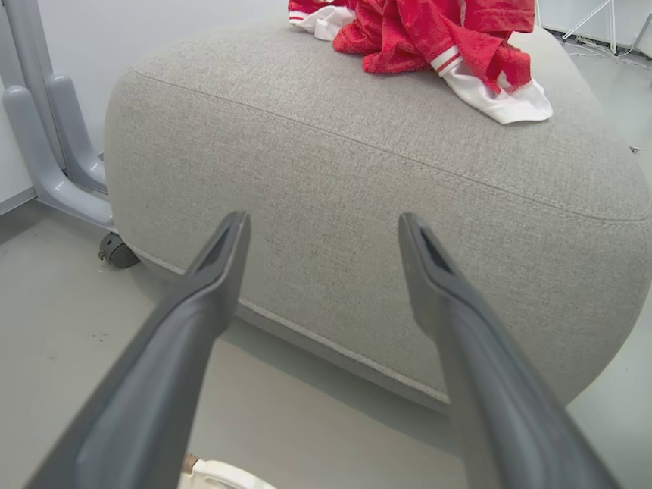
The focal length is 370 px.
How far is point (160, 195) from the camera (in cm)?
37.5
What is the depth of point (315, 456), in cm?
39.3
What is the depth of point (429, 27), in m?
0.319
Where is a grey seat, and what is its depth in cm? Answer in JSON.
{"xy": [257, 127], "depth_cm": 31.8}
